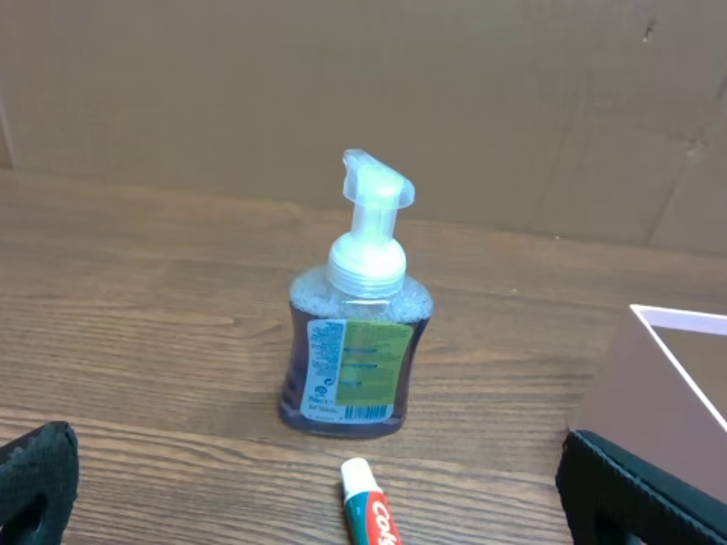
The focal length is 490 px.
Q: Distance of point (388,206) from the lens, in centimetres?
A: Approximately 24.6 centimetres.
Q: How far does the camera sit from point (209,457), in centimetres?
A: Approximately 28.4 centimetres.
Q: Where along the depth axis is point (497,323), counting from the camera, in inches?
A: Approximately 17.8 inches.
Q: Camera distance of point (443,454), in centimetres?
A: Approximately 31.4 centimetres.
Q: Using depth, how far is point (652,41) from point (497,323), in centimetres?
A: Approximately 34.2 centimetres.
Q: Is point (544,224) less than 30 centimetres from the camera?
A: No.
